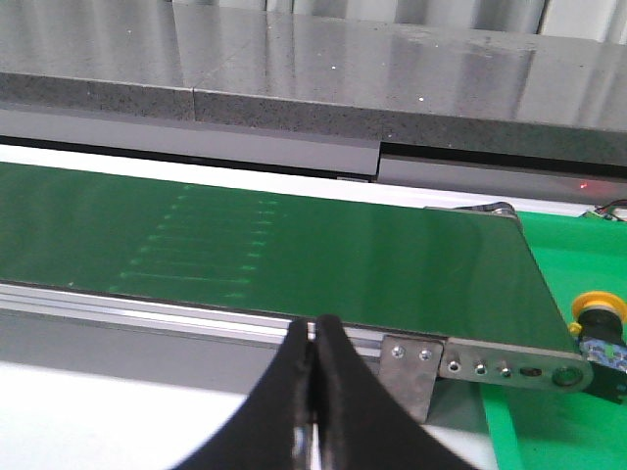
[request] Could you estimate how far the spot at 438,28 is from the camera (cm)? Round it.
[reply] approx. 99 cm
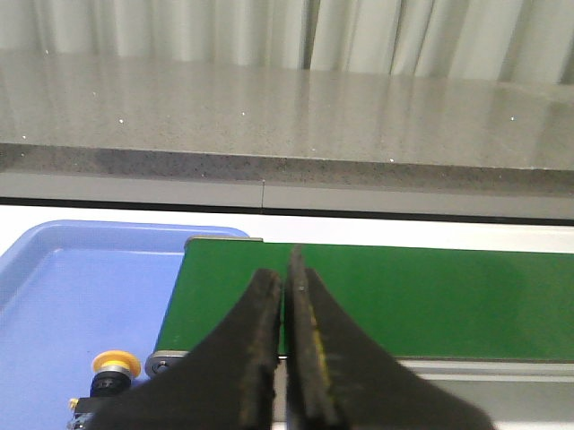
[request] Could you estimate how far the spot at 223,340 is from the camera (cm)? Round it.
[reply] approx. 8 cm
